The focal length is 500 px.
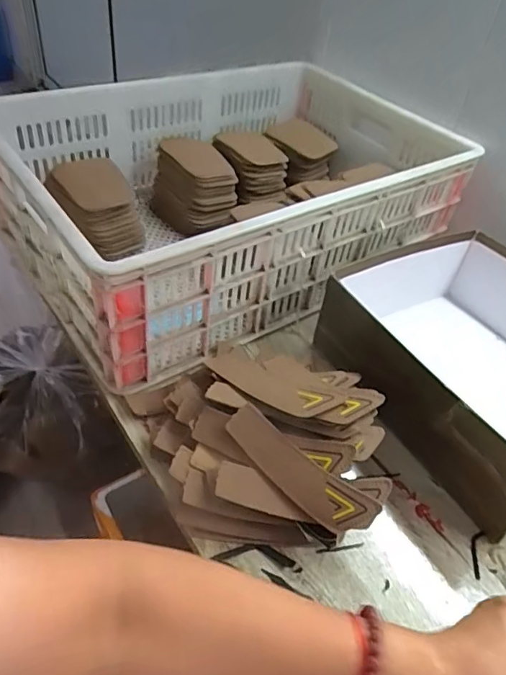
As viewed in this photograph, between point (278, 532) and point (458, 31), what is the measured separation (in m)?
1.423

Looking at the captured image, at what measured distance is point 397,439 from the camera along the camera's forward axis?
571mm

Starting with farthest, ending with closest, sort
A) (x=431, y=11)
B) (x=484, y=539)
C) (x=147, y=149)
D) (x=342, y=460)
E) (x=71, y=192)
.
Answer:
(x=431, y=11) → (x=147, y=149) → (x=71, y=192) → (x=484, y=539) → (x=342, y=460)

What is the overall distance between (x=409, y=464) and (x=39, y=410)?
2.259 feet

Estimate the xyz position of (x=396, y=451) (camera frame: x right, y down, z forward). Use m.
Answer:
(0.160, 0.127, 0.565)

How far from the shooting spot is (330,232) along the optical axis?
2.126 feet

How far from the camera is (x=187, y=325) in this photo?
58.5cm

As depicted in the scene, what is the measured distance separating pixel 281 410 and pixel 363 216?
12.63 inches

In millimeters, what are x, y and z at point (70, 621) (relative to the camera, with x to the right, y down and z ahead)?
(-93, 144, 251)

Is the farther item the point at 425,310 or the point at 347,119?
the point at 347,119

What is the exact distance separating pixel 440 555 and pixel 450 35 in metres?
1.376

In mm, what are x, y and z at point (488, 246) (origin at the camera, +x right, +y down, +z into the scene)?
(339, -130, 737)

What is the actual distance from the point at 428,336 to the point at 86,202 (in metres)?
0.559

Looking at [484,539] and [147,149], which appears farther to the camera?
[147,149]

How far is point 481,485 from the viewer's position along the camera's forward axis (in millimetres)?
494

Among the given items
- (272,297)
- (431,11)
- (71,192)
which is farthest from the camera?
(431,11)

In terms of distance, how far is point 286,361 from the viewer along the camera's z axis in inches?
23.01

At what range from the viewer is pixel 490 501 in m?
0.490

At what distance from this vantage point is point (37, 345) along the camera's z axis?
99.2 centimetres

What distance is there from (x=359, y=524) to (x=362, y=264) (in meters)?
0.334

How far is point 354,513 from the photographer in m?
0.434

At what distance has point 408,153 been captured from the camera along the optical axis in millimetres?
875
